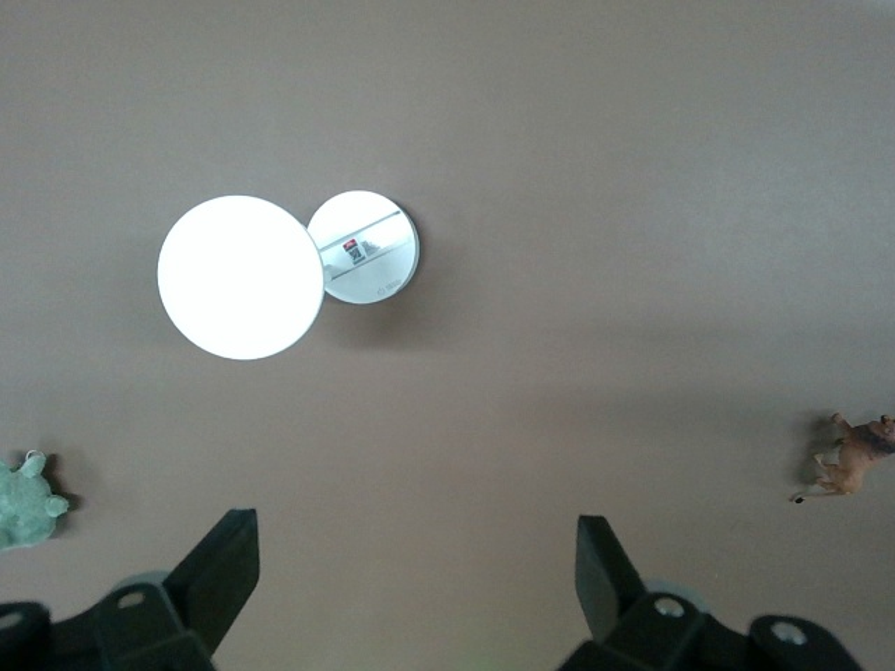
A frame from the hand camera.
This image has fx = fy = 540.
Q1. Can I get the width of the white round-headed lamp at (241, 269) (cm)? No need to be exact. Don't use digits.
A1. Eleven centimetres

